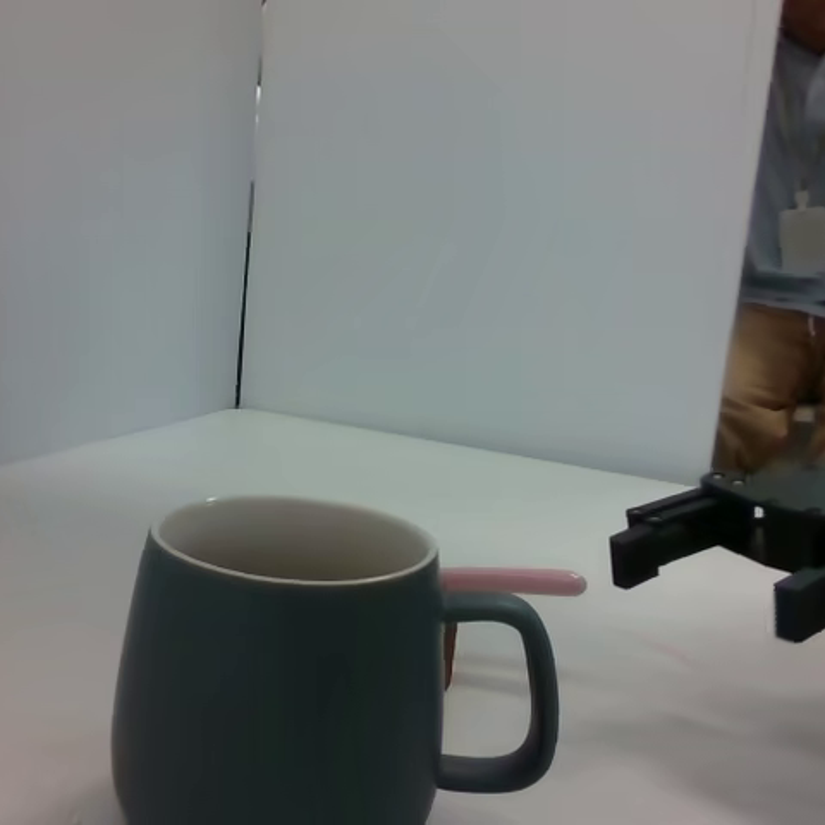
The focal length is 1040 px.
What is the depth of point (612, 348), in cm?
81.7
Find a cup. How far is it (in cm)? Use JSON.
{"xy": [294, 669], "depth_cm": 24.6}
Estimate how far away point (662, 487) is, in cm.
77.8
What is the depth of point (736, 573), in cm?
58.3
